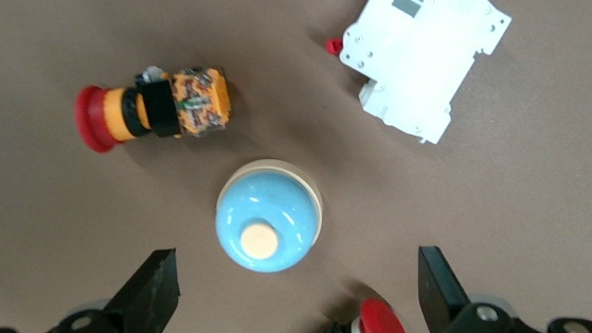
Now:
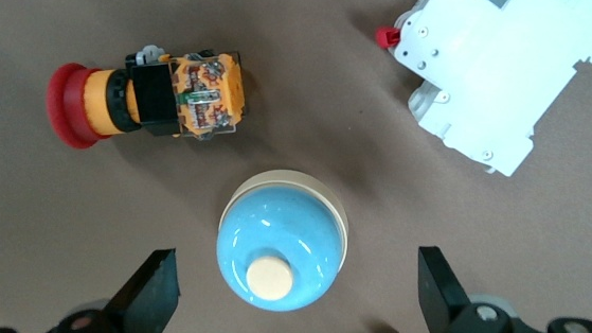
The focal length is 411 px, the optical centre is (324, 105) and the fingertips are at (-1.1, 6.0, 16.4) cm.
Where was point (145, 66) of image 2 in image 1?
[151, 83]
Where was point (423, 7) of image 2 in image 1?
[356, 21]
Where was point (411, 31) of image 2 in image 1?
[350, 39]
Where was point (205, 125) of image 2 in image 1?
[201, 125]
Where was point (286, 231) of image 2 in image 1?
[271, 203]
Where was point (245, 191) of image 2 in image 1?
[235, 178]
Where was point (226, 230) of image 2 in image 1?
[222, 209]
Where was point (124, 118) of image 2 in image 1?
[136, 125]
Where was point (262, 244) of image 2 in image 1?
[251, 215]
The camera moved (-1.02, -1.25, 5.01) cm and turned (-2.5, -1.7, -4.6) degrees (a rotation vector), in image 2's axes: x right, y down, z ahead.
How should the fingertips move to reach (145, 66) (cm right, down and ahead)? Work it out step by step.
Same point in image 1: (151, 83)
Lens distortion: small
Without the rotation = (151, 83) rotated by (2.5, 1.7, 4.6) degrees = (168, 52)
Parallax in x = 168 − 145 = 23 px
Pixels from centre = 168 − 324 = -156 px
Depth = (focal length × move right − pixels from centre × move ahead) / parallax = (411 × (-1.02) − (-156) × 5.01) / 23 = (-419.22 − (-781.56)) / 23 = 362.34 / 23 = 15.8 cm
Right of the camera = (x − centre x) × depth / focal length = (145 − 324) × 15.8 / 411 = -6.9 cm
Down from the camera = (y − centre y) × depth / focal length = (66 − 105) × 15.8 / 411 = -1.5 cm
From the fingertips = (right, down, depth) − fingertips = (-6.9, -1.5, 15.8) − (-1.1, 6.0, 16.4) = (-5.8, -7.5, -0.6) cm
Between the fingers? no
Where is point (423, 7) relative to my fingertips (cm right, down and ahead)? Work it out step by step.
Same point in image 1: (356, 21)
Lens distortion: small
Without the rotation = (356, 21) rotated by (2.5, 1.7, 4.6) degrees = (376, 5)
Parallax in x = 376 − 423 = -47 px
Pixels from centre = 376 − 324 = 52 px
Depth = (focal length × move right − pixels from centre × move ahead) / parallax = (411 × (-1.02) − 52 × 5.01) / (-47) = (-419.22 − 260.52) / (-47) = -679.74 / (-47) = 14.5 cm
Right of the camera = (x − centre x) × depth / focal length = (423 − 324) × 14.5 / 411 = 3.5 cm
Down from the camera = (y − centre y) × depth / focal length = (7 − 105) × 14.5 / 411 = -3.5 cm
From the fingertips = (right, down, depth) − fingertips = (3.5, -3.5, 14.5) − (-1.1, 6.0, 16.4) = (4.6, -9.5, -1.9) cm
Between the fingers? no
